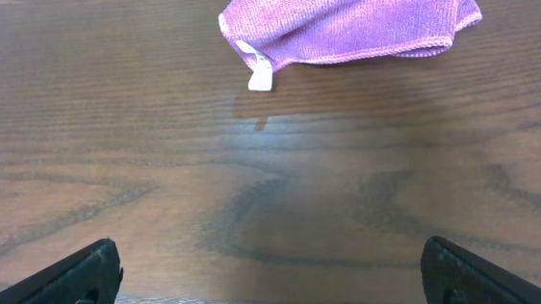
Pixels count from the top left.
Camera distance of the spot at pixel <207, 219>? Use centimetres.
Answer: roughly 18.3 centimetres
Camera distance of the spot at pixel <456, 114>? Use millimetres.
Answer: roughly 208 millimetres
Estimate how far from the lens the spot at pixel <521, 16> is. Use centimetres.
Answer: roughly 24.2 centimetres
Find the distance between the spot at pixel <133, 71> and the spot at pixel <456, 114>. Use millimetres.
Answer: roughly 231 millimetres
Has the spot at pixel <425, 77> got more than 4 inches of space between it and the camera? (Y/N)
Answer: Y
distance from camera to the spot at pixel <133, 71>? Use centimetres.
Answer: roughly 23.1 centimetres
